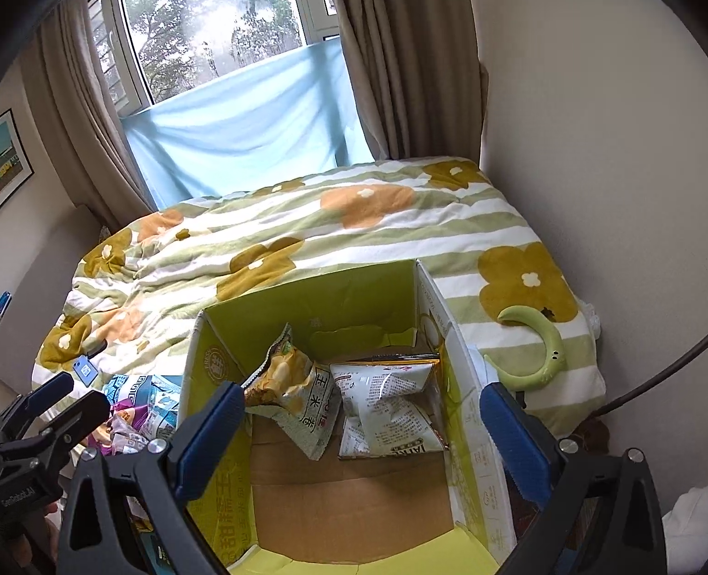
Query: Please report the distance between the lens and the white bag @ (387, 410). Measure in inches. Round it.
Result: 9 inches
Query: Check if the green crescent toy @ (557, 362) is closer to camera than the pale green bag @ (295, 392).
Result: No
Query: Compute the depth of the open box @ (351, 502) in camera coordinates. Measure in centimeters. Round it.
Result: 22 centimeters
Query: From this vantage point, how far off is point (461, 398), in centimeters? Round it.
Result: 19 centimeters
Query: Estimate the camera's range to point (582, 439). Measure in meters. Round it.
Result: 0.45 meters
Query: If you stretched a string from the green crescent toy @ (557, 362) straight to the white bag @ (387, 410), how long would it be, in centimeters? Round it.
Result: 40 centimeters
